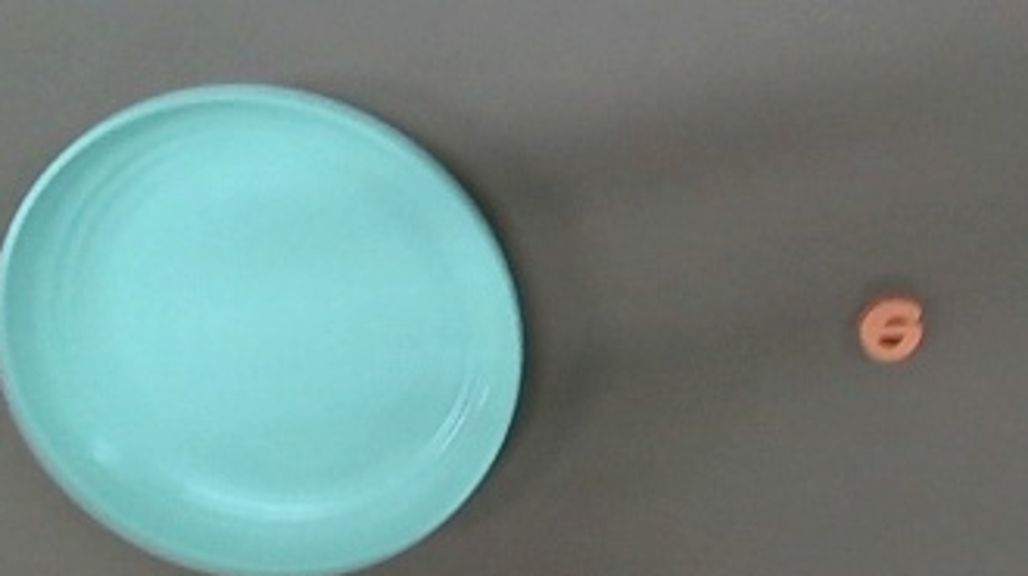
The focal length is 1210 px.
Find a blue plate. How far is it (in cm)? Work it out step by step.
Position in the image: (253, 319)
Edge pixels: (18, 213), (497, 452)
Apparent size = √((497 − 18)² + (452 − 213)²) = 535 px
Physical size ≈ 19.7 cm
Depth = focal length × physical size / apparent size = 1210 × 19.7 / 535 = 44.6 cm
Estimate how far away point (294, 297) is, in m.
0.472
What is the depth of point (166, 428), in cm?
48.6
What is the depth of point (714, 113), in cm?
46.4
